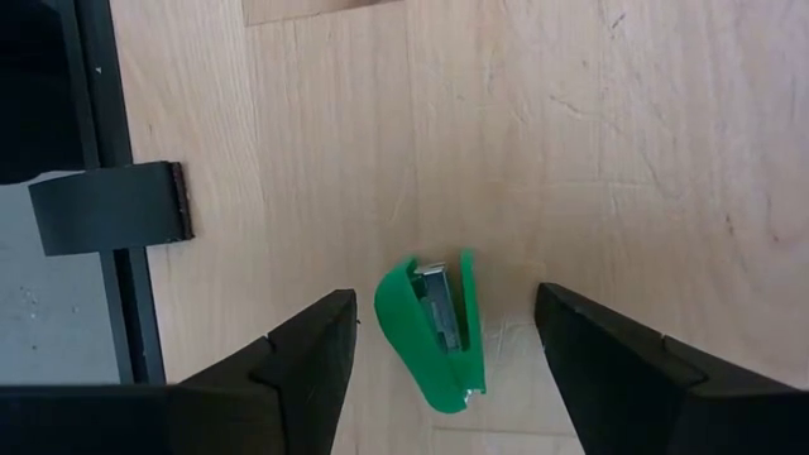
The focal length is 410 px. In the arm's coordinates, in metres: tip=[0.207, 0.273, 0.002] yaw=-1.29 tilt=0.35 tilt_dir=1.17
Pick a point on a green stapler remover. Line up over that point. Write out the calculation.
Green stapler remover: pixel (436, 331)
Going straight down, the gripper lands at: (445, 299)
Error right in the image ≈ 0.000 m
Error up in the image ≈ -0.005 m
Image right, in the arm's axes = (cos(yaw), sin(yaw)) = (cos(-1.29), sin(-1.29)) = (0.277, -0.961)
Image up, in the arm's axes = (-sin(yaw), cos(yaw)) = (0.961, 0.277)
Move = error right × image right + error up × image up = 0.000 × (0.277, -0.961) + (-0.005) × (0.961, 0.277) = (-0.005, -0.001) m
New position = tip + move = (0.207, 0.273) + (-0.005, -0.001) = (0.202, 0.272) m
Length of the move = √((-0.005)² + (-0.001)²) = 0.005 m
Lined up before moving (within 0.02 m)? 0.005 < 0.02, so yes
